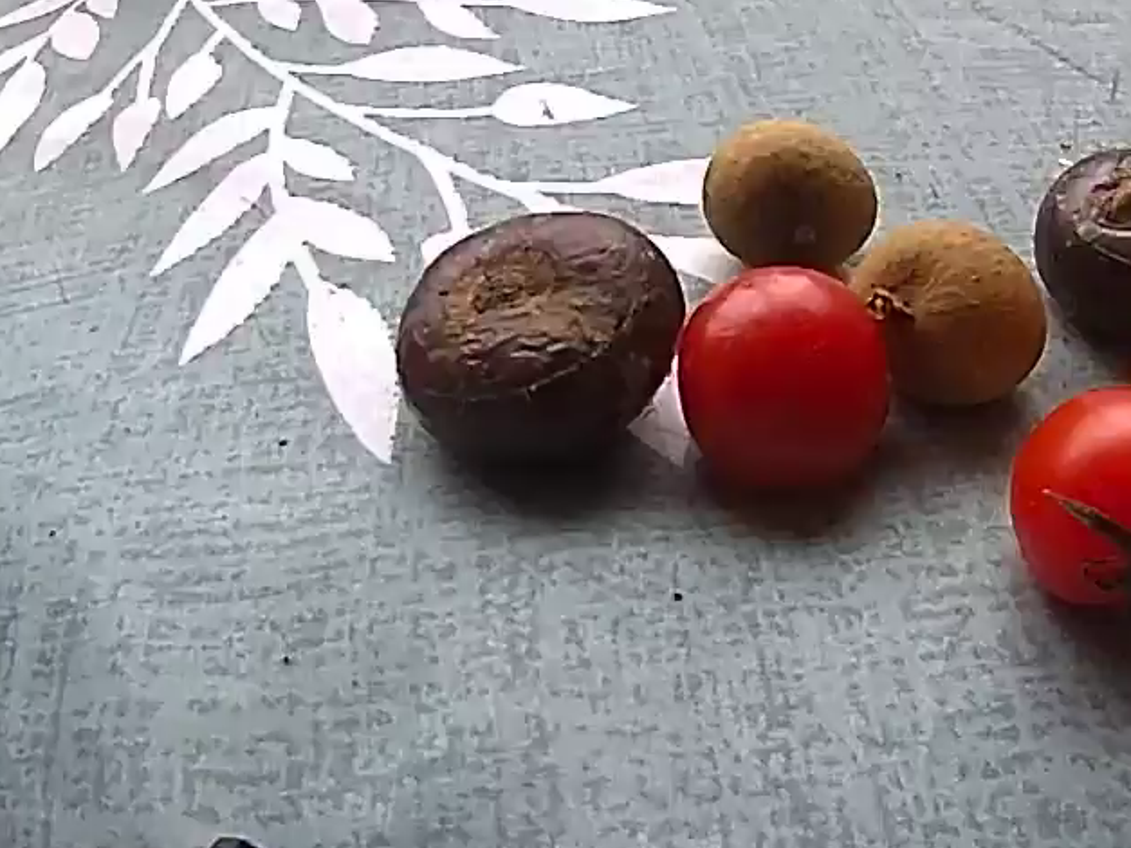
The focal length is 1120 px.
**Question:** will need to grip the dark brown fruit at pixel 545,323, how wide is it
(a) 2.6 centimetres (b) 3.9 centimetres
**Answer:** b

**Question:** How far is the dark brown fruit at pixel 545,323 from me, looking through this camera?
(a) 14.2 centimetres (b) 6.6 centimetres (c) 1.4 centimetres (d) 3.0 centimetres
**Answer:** a

